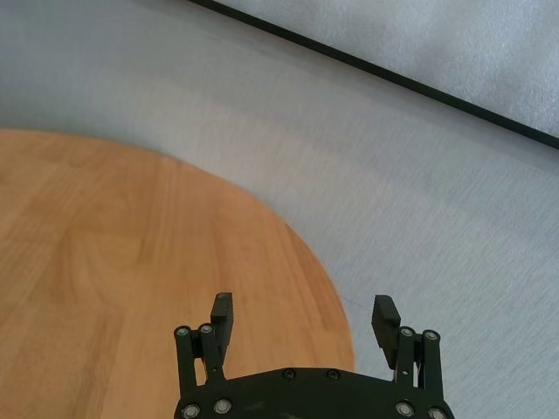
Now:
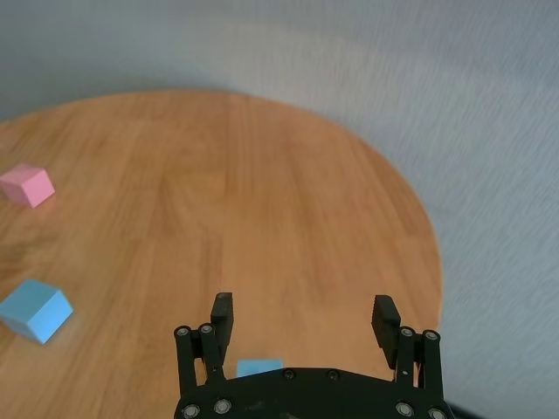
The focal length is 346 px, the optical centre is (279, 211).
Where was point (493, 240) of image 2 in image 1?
hidden
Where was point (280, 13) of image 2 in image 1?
[227, 93]
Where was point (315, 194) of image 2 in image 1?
[236, 274]
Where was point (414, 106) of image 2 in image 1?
[338, 201]
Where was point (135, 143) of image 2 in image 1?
[41, 188]
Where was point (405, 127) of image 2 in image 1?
[328, 218]
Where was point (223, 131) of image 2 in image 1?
[147, 192]
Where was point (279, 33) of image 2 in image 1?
[222, 110]
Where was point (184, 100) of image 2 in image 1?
[111, 153]
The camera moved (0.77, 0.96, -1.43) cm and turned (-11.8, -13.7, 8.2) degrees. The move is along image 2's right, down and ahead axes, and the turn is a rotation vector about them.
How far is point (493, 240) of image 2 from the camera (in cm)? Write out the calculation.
Match in image 1: hidden, so can't triangulate
Depth: about 58.7 cm
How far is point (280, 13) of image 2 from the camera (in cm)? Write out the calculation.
Match in image 1: (227, 93)
Lens distortion: small
With the camera's turn undone = (227, 93) rotated by (11.8, 13.7, -8.2) degrees = (286, 12)
Shift in x = 286 - 280 = 6 px, too small to triangulate
Depth: about 50.2 cm
